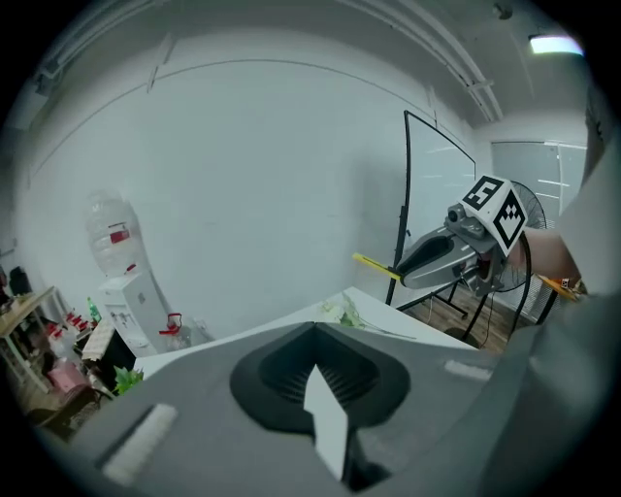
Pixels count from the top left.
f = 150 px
The surface at (291,191): less than 200 cm from camera? True or false?

True.

Measured from the camera, is the surface at (287,190) farther than the surface at (333,251)? True or false?

False.

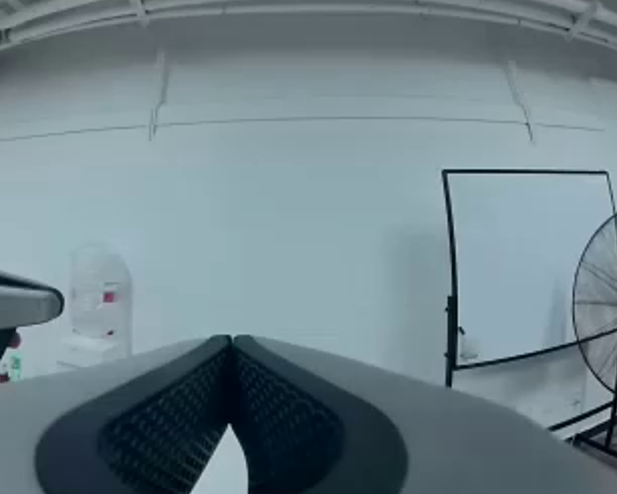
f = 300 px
The surface at (382,13): less than 380 cm from camera? True or false?

True.

